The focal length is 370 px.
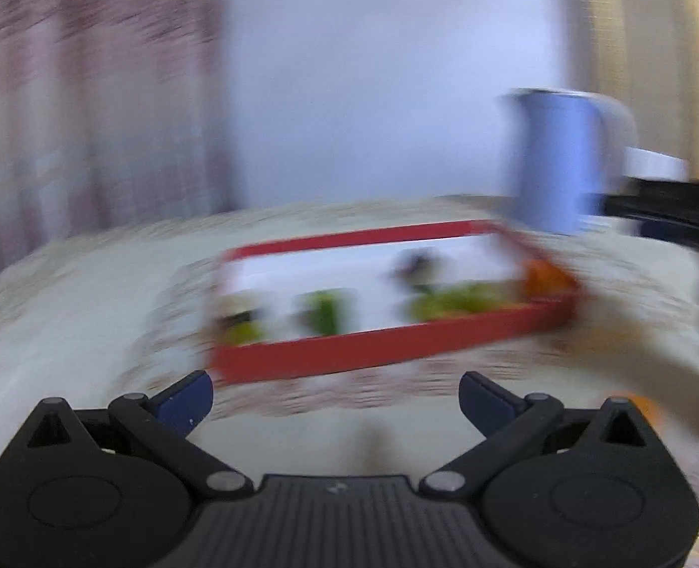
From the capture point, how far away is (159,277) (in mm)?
416

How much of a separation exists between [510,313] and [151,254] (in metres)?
0.465

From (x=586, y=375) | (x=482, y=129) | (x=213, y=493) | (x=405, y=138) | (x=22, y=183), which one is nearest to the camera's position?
(x=213, y=493)

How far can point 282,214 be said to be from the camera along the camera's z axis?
62.2 cm

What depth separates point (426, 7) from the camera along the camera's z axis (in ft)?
2.951

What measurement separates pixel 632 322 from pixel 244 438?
0.353 meters

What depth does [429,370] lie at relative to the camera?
254mm

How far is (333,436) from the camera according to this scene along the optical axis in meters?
0.203

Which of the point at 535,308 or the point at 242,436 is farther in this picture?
the point at 535,308

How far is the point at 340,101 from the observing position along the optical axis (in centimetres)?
111.4

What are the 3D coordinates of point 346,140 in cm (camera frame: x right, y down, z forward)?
(-0.8, -47.0, 116.8)

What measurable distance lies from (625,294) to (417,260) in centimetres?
24.9

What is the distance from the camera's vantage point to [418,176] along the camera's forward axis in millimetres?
1162

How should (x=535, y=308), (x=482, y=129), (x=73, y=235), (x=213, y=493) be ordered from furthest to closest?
(x=482, y=129) → (x=73, y=235) → (x=535, y=308) → (x=213, y=493)

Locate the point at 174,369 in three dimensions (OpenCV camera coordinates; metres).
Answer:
(-0.132, 0.065, 0.258)

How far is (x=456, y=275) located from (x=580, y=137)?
337mm

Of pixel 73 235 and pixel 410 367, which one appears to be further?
pixel 73 235

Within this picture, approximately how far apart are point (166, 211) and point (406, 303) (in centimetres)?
98.6

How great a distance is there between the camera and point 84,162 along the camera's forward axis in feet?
2.512

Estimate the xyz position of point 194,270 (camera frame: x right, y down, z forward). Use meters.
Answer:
(-0.188, -0.017, 0.429)

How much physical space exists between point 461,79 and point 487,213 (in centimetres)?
62.7

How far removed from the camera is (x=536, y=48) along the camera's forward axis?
854mm

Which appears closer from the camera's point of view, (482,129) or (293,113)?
(482,129)
